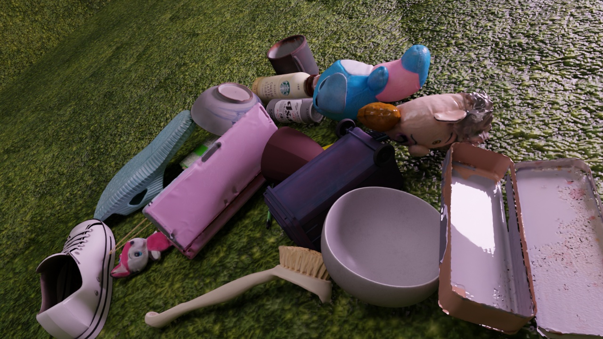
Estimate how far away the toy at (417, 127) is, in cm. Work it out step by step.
Edge pixels: (358, 121), (492, 102)
Real size across the view ≈ 16.6 cm
Apparent size = sqrt((492 - 358)^2 + (121 - 102)^2) = 135 px
Focal length ≈ 430 px
Distance = focal length * real size / apparent size = 430 * 16.6 / 135 = 52.9 cm
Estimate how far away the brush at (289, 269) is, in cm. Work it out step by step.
Edge pixels: (145, 314), (331, 286)
Real size across the view ≈ 22.7 cm
Apparent size = sqrt((331 - 145)^2 + (314 - 286)^2) = 188 px
Distance = focal length * real size / apparent size = 430 * 22.7 / 188 = 51.9 cm
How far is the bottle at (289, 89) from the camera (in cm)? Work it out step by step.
Edge pixels: (251, 90), (316, 83)
Real size across the view ≈ 12.5 cm
Apparent size = sqrt((316 - 251)^2 + (90 - 83)^2) = 65 px
Distance = focal length * real size / apparent size = 430 * 12.5 / 65 = 82.7 cm
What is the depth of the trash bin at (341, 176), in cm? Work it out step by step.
Edge pixels: (280, 226), (390, 144)
Real size across the view ≈ 17.5 cm
Apparent size = sqrt((390 - 280)^2 + (226 - 144)^2) = 137 px
Distance = focal length * real size / apparent size = 430 * 17.5 / 137 = 54.9 cm
